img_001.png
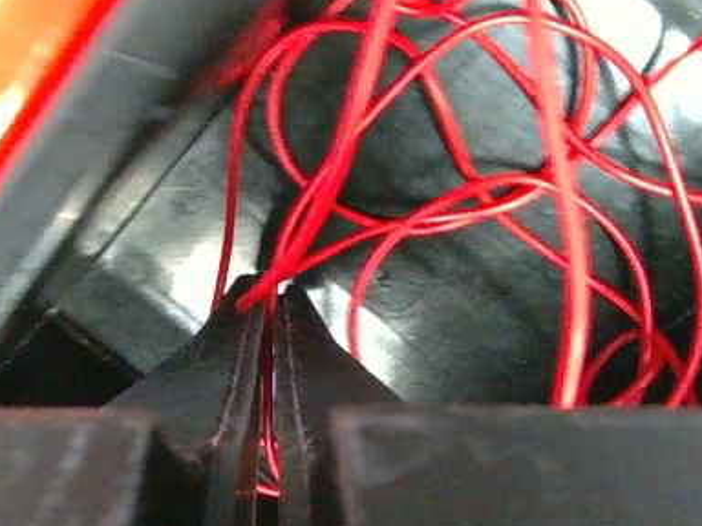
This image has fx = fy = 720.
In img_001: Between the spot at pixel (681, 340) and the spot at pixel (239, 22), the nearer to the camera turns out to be the spot at pixel (239, 22).
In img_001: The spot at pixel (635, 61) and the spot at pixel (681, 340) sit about 60 mm from each other.
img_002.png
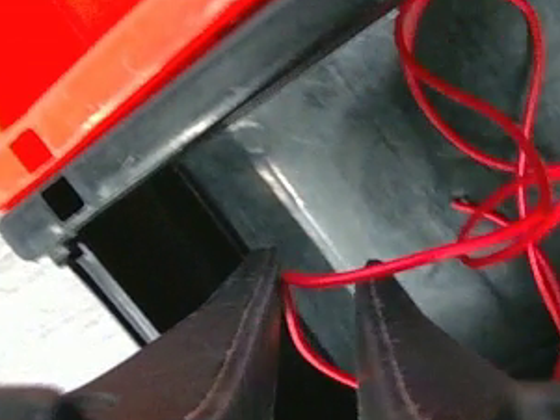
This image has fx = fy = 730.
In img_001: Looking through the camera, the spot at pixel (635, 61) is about 133 mm away.
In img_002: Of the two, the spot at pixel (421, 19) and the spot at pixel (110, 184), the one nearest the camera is the spot at pixel (110, 184).
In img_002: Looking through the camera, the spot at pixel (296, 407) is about 202 mm away.
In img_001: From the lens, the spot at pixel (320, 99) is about 140 mm away.
